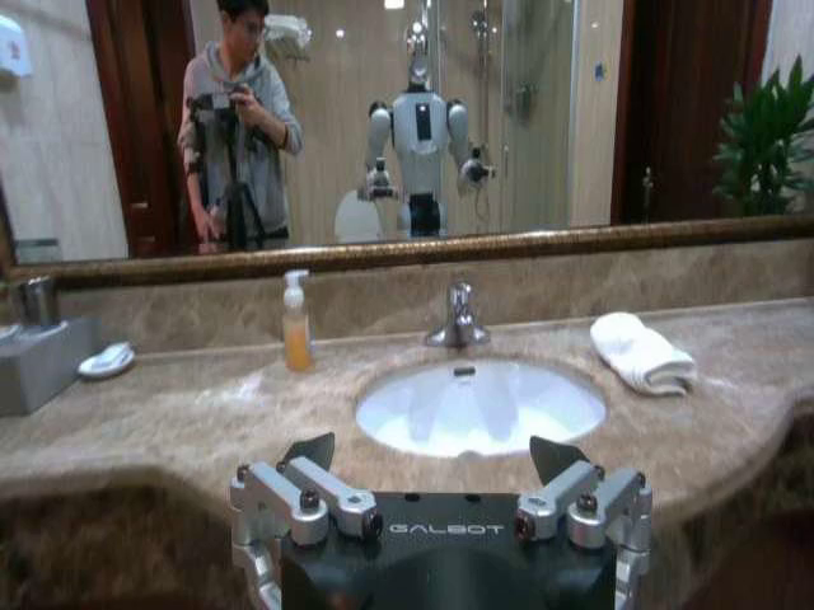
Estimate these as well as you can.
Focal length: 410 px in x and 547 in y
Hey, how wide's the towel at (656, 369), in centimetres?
10.0 cm
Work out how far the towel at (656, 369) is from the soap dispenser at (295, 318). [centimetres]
67.7 cm
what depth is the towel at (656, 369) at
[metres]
0.688 m
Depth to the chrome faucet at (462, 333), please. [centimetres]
90.9 cm
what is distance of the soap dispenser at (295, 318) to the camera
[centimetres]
85.5 cm
